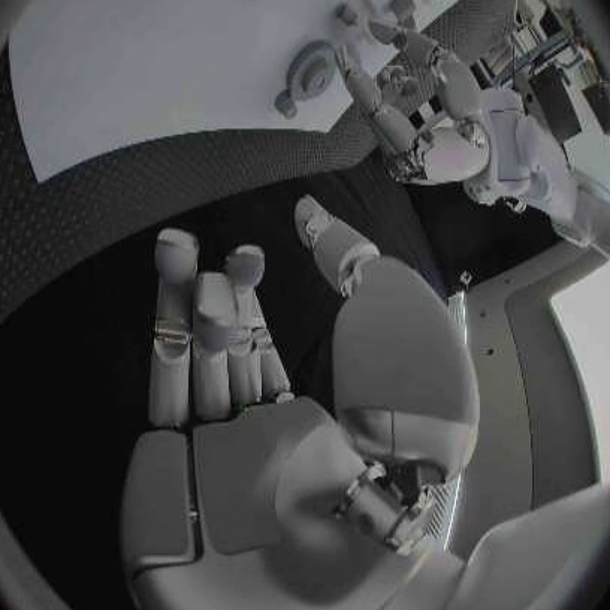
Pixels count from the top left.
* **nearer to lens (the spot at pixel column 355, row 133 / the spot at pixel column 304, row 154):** The spot at pixel column 304, row 154
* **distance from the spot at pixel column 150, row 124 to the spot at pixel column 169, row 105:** 1.9cm
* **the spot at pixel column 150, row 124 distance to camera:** 9.7cm
